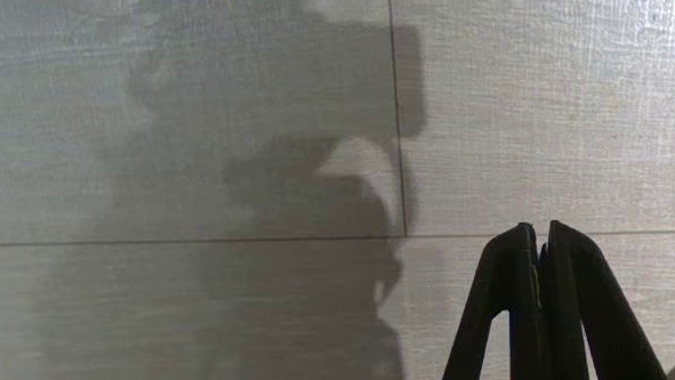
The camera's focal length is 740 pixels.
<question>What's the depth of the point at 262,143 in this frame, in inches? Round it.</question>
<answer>18 in</answer>
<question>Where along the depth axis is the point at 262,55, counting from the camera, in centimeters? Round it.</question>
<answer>44 cm</answer>
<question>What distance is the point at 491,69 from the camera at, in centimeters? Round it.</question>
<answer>41 cm</answer>
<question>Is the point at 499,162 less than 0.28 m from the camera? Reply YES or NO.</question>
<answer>NO</answer>
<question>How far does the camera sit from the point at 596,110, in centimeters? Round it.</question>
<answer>41 cm</answer>
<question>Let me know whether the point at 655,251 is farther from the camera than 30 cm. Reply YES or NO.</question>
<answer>YES</answer>
